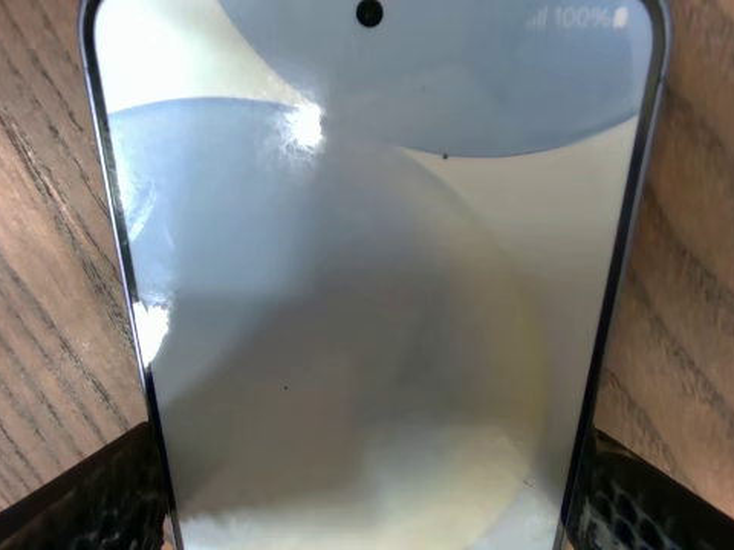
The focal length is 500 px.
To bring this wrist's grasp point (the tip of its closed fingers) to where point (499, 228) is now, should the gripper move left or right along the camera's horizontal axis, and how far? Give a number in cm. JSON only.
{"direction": "right", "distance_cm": 1.8}

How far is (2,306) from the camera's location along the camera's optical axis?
0.091 m

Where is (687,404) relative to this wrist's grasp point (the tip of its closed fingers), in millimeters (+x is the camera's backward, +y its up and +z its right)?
(0, 8, 62)

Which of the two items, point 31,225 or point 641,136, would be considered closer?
point 641,136

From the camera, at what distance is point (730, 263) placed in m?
0.085

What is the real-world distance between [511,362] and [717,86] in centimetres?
5.3

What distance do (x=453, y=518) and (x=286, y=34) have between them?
8.3 cm

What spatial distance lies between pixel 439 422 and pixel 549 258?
0.032 metres

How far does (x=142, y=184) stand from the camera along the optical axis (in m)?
0.070

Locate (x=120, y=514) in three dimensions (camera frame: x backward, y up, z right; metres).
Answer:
(-0.076, -0.037, -0.038)

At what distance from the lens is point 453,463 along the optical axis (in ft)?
0.276

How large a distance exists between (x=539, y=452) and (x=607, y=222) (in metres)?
0.040

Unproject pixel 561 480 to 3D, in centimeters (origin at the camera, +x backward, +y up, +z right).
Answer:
(-8.5, -3.6, 3.4)

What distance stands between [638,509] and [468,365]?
0.031 meters

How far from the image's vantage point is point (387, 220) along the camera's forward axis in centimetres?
7.0

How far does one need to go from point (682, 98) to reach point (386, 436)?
0.234 feet

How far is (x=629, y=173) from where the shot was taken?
0.217 ft

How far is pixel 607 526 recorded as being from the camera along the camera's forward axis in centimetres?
7.8

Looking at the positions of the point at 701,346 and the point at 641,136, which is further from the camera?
the point at 701,346

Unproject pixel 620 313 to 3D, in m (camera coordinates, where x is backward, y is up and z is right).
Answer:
(-0.089, -0.007, 0.046)

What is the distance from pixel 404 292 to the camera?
0.074m

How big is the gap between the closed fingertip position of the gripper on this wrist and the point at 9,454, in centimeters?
7.5

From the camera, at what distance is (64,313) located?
91 mm
